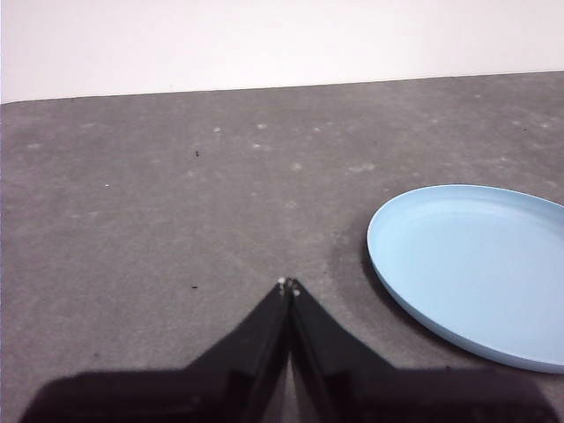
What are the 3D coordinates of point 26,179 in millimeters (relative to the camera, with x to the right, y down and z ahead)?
(-292, -37, 448)

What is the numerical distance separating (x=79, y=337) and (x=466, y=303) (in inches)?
10.48

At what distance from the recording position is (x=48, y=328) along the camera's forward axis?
272mm

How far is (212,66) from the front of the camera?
73.1cm

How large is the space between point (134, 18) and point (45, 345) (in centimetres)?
58.3

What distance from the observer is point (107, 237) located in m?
0.358

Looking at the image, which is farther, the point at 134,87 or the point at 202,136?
the point at 134,87

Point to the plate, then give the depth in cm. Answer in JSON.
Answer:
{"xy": [476, 269], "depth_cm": 31.7}

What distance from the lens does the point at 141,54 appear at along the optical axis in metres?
0.695

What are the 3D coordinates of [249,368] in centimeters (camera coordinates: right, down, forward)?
(-0.8, 3.1, 7.8)

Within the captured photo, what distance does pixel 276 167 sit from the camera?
1.571 ft

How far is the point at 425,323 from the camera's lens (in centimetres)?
25.9

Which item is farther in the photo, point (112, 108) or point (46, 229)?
point (112, 108)

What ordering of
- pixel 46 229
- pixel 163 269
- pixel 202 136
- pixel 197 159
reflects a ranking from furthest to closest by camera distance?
pixel 202 136 → pixel 197 159 → pixel 46 229 → pixel 163 269

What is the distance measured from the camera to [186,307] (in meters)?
0.288

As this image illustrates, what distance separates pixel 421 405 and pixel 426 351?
22.6 cm

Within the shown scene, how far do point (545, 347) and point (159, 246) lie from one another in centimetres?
29.5

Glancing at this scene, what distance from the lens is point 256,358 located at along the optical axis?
8.3cm
